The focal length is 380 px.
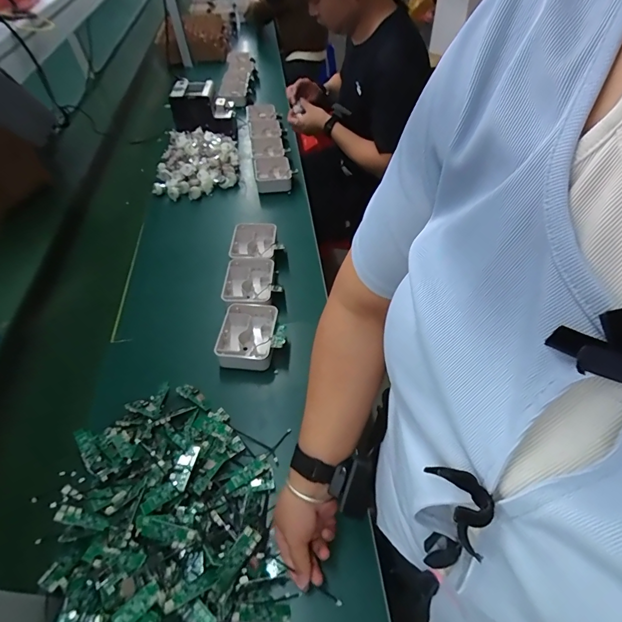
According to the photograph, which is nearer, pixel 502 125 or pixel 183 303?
pixel 502 125

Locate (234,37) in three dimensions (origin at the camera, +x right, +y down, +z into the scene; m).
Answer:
(-0.356, -1.275, 1.786)

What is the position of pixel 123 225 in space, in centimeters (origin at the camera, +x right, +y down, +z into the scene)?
(-61.7, -28.1, 126.2)

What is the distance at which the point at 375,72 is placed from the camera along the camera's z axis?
895 mm

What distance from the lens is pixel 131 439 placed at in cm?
58.7

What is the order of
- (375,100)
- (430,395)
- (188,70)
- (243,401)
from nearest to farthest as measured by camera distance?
(430,395), (243,401), (375,100), (188,70)

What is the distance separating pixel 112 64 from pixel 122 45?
238mm

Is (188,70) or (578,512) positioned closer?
(578,512)

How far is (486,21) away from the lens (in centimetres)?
21.1

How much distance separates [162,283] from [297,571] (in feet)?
2.482

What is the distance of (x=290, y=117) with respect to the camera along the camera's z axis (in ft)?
3.544

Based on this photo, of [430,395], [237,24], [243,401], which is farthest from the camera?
[237,24]

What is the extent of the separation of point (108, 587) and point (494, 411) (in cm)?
45.5

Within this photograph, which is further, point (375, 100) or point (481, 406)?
point (375, 100)

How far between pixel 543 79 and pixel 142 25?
9.049ft

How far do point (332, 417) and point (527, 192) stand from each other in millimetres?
312

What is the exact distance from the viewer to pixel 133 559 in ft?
1.500

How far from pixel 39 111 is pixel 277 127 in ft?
2.464

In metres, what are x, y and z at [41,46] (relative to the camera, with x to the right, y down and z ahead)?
(-0.445, -0.438, 0.633)

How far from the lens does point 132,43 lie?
6.613 feet

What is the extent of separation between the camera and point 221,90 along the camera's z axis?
135.8cm

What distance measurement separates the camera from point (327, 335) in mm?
413

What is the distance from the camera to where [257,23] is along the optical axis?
1.736 metres
